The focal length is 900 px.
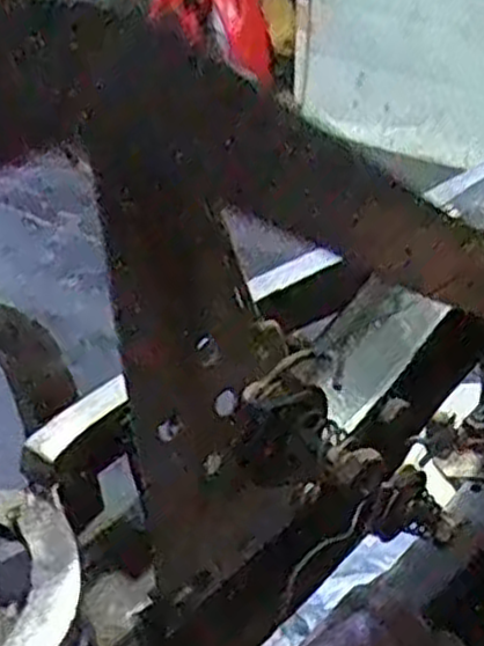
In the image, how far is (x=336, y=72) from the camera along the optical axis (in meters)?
1.694

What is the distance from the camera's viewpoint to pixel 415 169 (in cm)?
163.5

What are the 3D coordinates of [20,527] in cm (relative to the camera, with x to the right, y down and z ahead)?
(-4.1, 3.8, 17.1)

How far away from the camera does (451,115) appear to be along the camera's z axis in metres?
1.646

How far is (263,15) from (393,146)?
328mm

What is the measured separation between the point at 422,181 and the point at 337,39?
28.8 cm

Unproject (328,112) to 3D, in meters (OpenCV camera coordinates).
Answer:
(0.168, -0.393, 1.744)

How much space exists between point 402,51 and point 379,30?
0.174 ft

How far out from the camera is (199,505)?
0.757ft

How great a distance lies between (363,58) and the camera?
1655 millimetres

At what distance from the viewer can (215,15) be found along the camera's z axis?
1719 millimetres

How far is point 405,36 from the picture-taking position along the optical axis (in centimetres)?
159.6

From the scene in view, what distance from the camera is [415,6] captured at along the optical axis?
1.557m

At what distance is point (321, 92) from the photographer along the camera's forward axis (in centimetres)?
173.3

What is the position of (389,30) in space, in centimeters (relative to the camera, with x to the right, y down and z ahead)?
(26.1, -50.4, 160.3)
